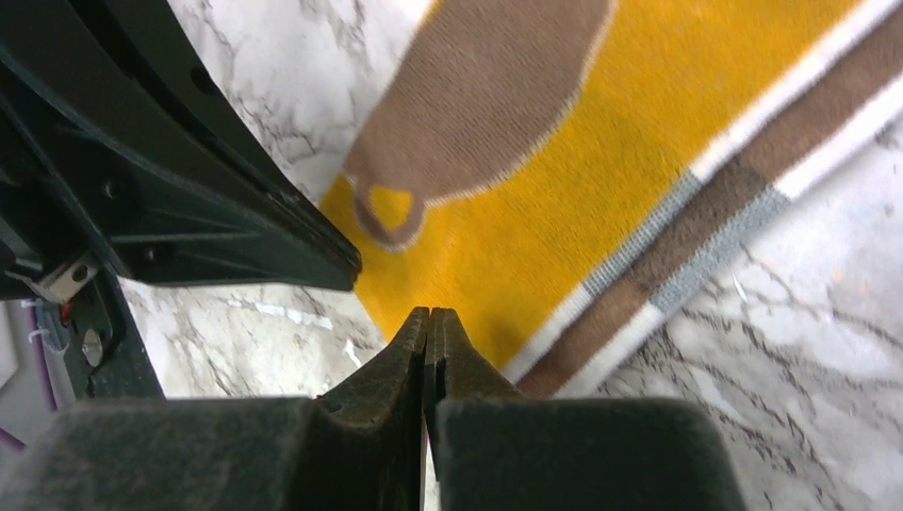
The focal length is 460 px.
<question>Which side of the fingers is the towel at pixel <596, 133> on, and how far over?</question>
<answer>Probably 2.0 inches right.</answer>
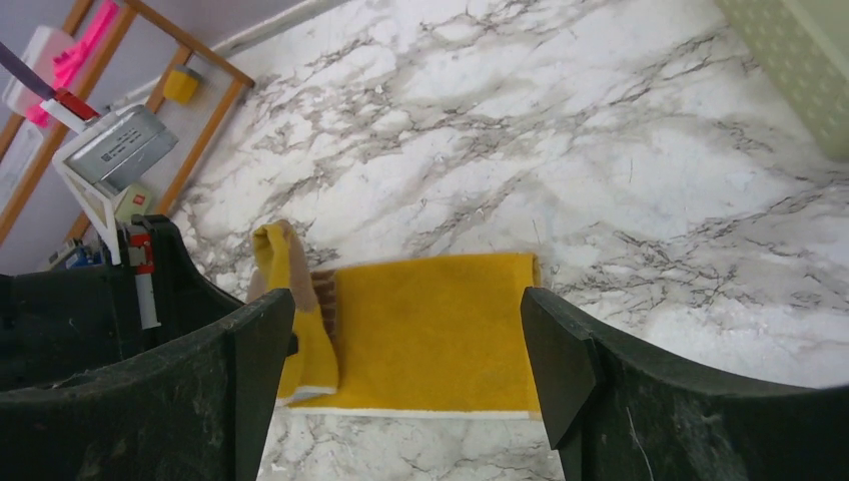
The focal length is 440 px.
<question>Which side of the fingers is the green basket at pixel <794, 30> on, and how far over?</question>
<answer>Probably 8.3 inches right.</answer>
